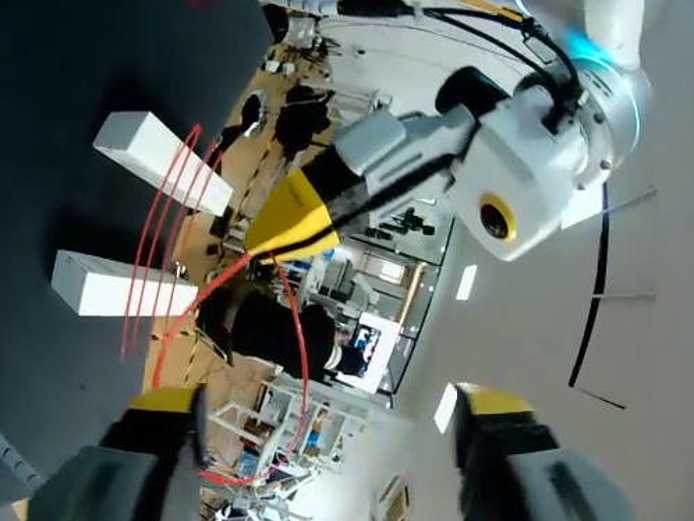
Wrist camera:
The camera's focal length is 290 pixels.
[INFO] the spot at pixel <219, 367> depth (meters): 2.6
[INFO] the spot at pixel <392, 25> depth (meters): 1.9
[INFO] the spot at pixel <535, 102> depth (meters): 0.1
